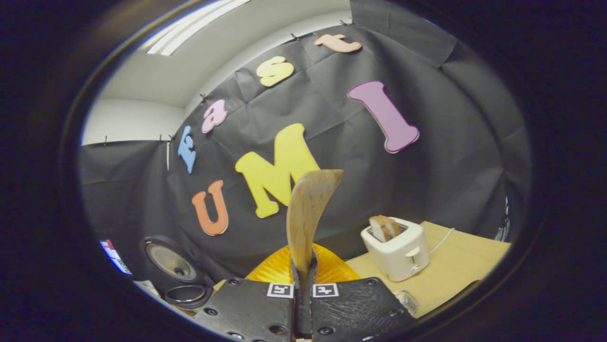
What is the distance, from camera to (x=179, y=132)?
939mm

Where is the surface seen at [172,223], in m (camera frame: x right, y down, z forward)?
(-0.957, 0.324, 0.826)

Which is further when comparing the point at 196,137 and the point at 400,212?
the point at 196,137

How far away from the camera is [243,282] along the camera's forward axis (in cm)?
6.9

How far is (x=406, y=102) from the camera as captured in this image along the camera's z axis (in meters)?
0.395

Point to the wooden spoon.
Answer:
[308,213]

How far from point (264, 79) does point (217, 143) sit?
0.477 m

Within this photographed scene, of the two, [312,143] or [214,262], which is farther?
[214,262]

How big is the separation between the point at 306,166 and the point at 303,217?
46.8 cm

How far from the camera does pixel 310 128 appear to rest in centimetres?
54.8

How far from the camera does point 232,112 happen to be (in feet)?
2.356

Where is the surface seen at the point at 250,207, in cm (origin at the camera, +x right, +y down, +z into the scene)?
(-21.8, 10.8, 64.4)

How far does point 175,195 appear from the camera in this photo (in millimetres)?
878

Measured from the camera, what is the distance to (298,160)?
564 millimetres

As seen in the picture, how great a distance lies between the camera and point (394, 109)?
0.417 meters

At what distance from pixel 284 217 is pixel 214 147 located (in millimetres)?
594

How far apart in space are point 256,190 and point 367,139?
479mm

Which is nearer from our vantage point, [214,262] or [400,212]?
[400,212]
